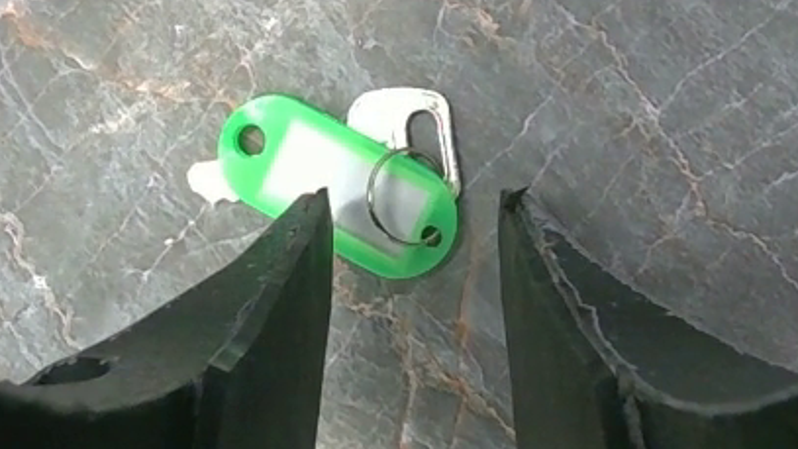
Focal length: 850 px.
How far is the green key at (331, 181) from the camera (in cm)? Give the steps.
Real size ~ 4.9 cm
Edge pixels: (224, 128), (454, 242)
Apparent size = sqrt((454 - 224)**2 + (242 - 128)**2) = 257 px
Distance from the camera = focal length * real size / apparent size = 850 * 4.9 / 257 = 16.2 cm
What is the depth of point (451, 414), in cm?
16.0
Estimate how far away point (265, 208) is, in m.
0.162
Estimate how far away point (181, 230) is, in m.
0.167
